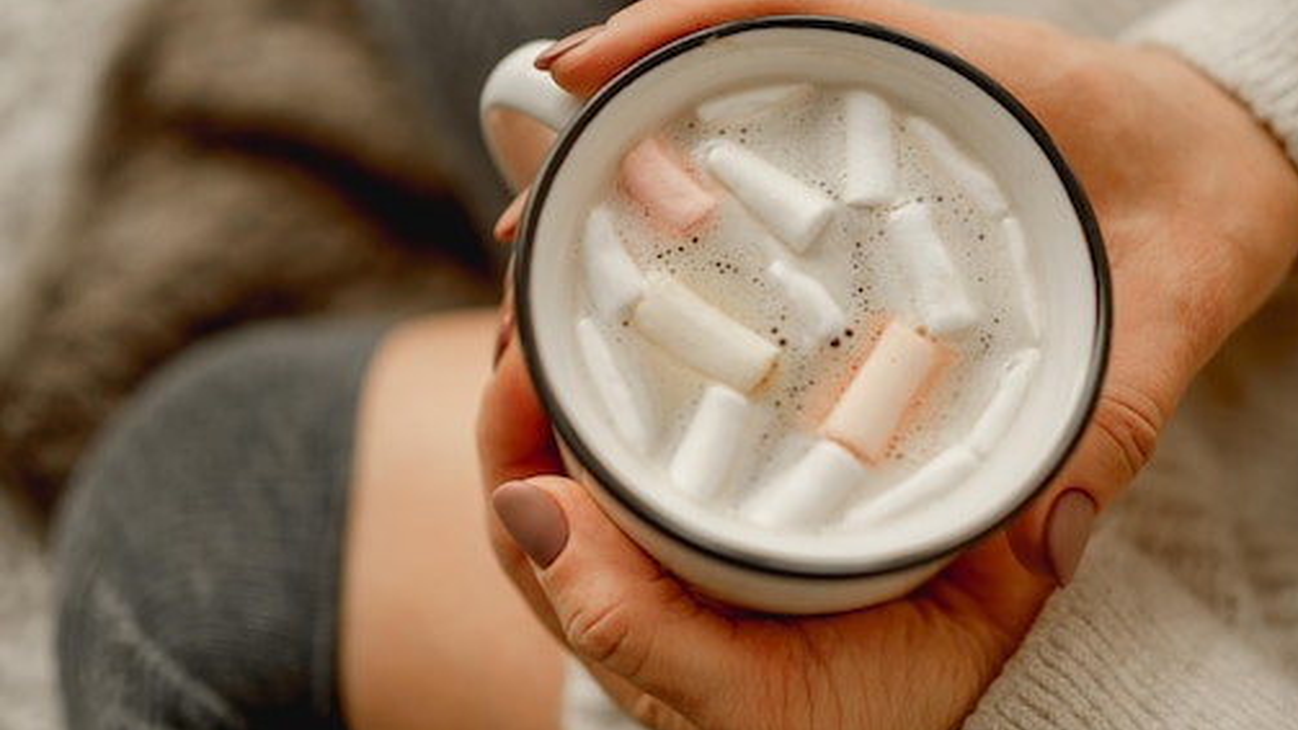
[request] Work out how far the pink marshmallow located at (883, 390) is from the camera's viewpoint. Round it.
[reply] ~34 centimeters.
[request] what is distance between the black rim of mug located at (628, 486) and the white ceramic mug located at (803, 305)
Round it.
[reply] ~4 centimeters.
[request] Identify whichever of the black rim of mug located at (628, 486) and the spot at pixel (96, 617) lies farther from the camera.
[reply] The spot at pixel (96, 617).
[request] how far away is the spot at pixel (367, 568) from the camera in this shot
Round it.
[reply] ~48 centimeters.
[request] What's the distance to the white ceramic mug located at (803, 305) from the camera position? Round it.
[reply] ~35 centimeters.
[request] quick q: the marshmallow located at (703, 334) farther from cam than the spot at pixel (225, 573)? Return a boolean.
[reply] False
